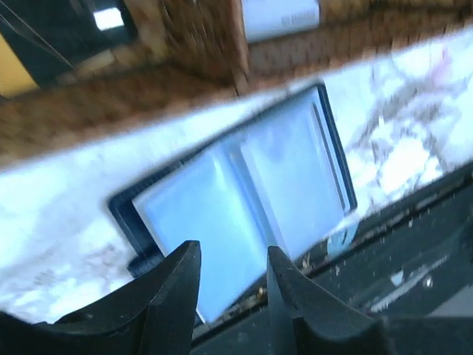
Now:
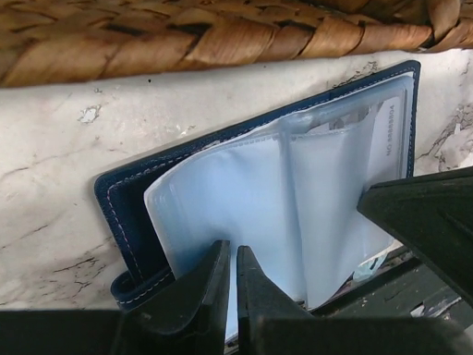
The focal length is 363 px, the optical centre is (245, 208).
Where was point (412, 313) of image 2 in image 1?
[392, 279]
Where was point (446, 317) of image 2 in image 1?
[428, 282]
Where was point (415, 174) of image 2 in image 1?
[349, 163]
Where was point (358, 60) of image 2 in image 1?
[273, 90]
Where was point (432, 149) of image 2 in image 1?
[362, 139]
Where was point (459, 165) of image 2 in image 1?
[394, 147]
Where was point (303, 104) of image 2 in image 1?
[235, 129]
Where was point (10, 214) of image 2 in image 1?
[60, 222]
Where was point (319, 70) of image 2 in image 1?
[244, 103]
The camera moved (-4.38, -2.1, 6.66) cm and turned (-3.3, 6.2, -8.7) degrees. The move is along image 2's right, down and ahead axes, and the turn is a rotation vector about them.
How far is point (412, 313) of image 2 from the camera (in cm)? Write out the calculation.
In image 1: (392, 279)
Lens distortion: small
Without the rotation = (392, 279) rotated by (3.3, -6.2, 8.7) degrees = (337, 273)
Shift in x = 337 - 412 = -75 px
Pixels from centre = 337 - 245 = 92 px
Depth = (focal length · move right - pixels from centre · move ahead) / shift = (363 · (-4.38) - 92 · 6.66) / (-75) = (-1589.94 - 612.72) / (-75) = -2202.66 / (-75) = 29.4 cm
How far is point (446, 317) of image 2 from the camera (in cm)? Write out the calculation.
In image 1: (428, 282)
Lens distortion: small
Without the rotation = (428, 282) rotated by (3.3, -6.2, 8.7) degrees = (369, 280)
Shift in x = 369 - 446 = -77 px
Pixels from centre = 369 - 245 = 124 px
Depth = (focal length · move right - pixels from centre · move ahead) / shift = (363 · (-4.38) - 124 · 6.66) / (-77) = (-1589.94 - 825.84) / (-77) = -2415.78 / (-77) = 31.4 cm
